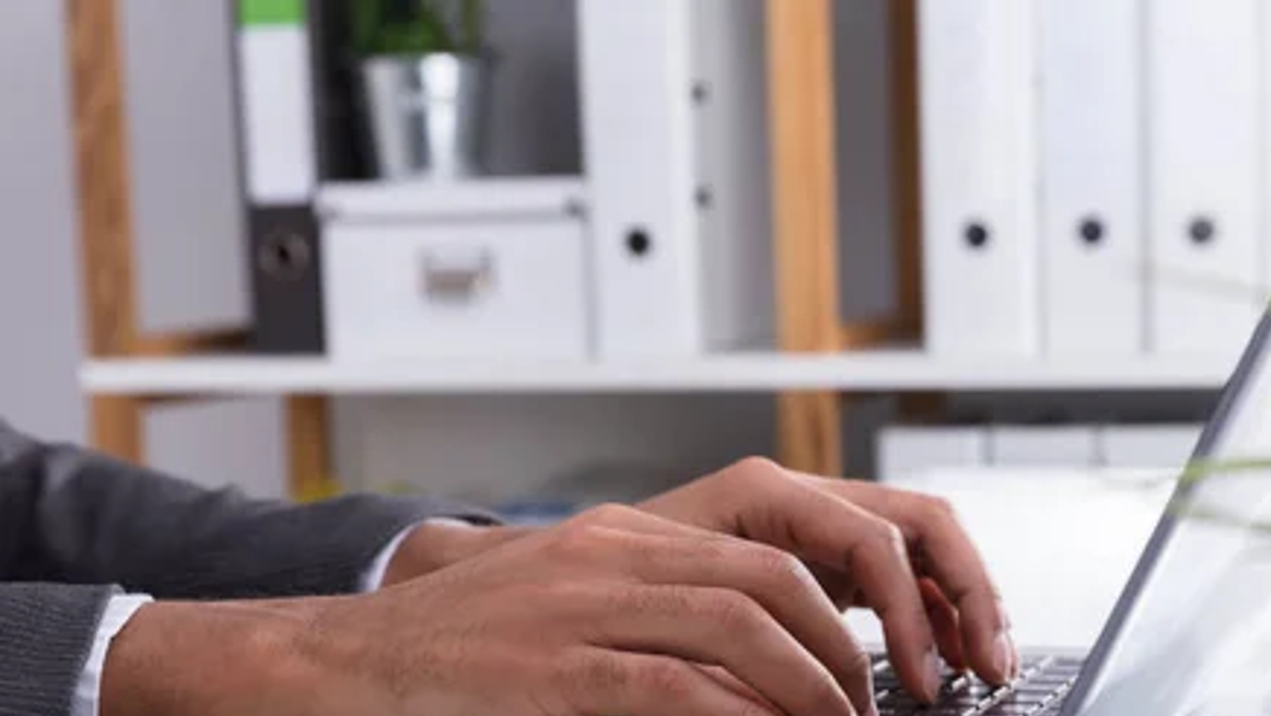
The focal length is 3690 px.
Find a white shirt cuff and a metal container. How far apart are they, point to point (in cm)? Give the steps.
White shirt cuff: pixel (92, 697), depth ≈ 109.2 cm
Metal container: pixel (425, 115), depth ≈ 260.9 cm
Offset in the image plane ≈ 37.5 cm
Depth offset = 260.9 − 109.2 = 151.7 cm
Straight-line distance = √(offset in the image plane² + depth offset²) = √(37.5² + 151.7²) = 156.3 cm
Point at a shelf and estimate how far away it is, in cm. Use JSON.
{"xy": [679, 372], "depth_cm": 251.5}
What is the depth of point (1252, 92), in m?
2.30
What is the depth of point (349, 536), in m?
1.35
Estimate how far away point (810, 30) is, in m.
2.48
